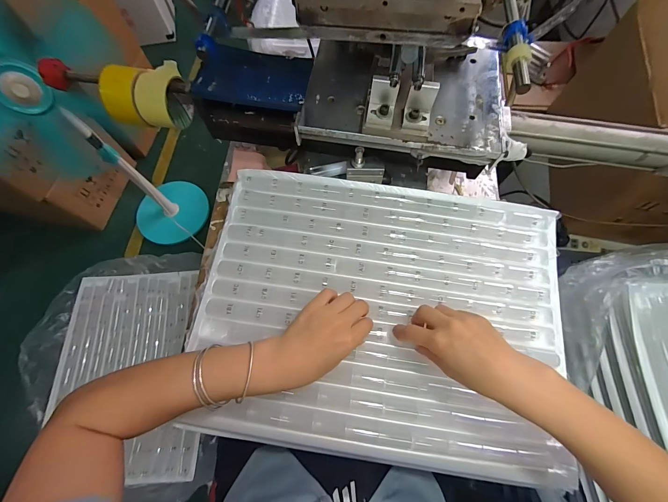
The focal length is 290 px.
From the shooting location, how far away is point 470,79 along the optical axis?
390mm

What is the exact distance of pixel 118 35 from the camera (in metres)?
1.007

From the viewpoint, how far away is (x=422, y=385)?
0.340 meters

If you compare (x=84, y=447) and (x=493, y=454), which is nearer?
(x=84, y=447)

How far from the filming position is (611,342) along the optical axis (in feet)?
1.558

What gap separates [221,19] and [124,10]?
153.8 centimetres

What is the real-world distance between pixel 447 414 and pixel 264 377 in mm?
213

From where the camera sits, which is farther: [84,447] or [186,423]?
[186,423]

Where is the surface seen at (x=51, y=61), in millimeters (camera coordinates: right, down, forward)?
(-442, -297, 455)

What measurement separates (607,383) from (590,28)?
128.7 centimetres

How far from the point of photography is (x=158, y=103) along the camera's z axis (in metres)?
0.490

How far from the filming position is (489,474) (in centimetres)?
32.2

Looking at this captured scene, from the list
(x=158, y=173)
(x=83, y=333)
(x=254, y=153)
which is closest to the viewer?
(x=254, y=153)

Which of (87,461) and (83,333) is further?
(83,333)

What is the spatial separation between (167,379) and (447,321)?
10.93 inches

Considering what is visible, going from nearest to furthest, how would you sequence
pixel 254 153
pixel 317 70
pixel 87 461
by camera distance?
pixel 87 461 < pixel 317 70 < pixel 254 153

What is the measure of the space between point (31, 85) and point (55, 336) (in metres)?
0.565

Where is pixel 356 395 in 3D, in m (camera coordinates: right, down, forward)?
(0.026, 0.168, 0.339)

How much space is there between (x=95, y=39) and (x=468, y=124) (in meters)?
1.003

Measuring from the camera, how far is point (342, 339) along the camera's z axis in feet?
0.957

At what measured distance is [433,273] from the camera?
1.265 feet

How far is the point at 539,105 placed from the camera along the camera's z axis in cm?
107.5

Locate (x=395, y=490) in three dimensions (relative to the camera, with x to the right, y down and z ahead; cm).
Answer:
(7.6, 29.7, 36.0)
